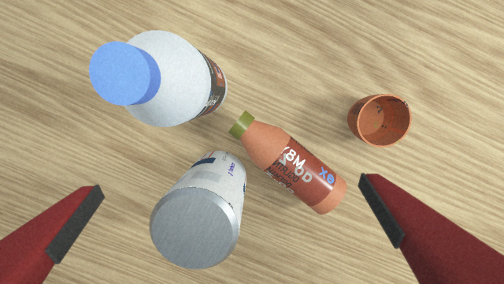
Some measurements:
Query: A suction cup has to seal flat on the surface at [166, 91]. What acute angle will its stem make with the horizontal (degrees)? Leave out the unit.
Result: 32
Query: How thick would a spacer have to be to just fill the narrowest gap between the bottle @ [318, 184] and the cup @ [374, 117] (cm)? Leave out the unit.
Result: 4.3
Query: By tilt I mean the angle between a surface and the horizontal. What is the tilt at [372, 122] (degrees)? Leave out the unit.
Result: 0
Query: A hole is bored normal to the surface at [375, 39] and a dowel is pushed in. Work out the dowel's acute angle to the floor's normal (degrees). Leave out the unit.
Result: 0
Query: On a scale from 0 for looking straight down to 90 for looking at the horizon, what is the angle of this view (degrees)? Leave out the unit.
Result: 11
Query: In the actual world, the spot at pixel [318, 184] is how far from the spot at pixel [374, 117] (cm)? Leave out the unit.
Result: 10.3
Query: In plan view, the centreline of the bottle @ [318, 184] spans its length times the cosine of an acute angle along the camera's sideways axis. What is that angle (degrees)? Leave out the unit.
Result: 39
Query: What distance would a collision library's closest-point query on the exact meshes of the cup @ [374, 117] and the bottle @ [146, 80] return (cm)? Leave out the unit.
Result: 13.4
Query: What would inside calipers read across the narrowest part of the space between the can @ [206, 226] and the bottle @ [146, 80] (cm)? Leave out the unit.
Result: 4.3
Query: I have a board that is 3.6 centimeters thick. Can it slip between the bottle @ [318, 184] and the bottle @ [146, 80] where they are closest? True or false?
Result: False.
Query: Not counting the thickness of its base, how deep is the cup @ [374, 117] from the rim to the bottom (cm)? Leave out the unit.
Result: 3.8
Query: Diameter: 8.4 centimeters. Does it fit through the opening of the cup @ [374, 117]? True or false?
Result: False.
